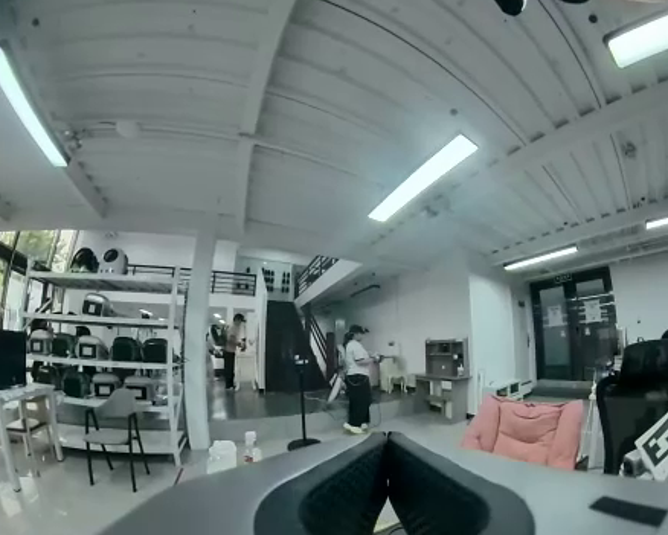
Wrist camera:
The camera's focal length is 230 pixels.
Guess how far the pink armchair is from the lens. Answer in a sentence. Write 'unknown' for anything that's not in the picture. The depth of the pink armchair is 0.7 m.
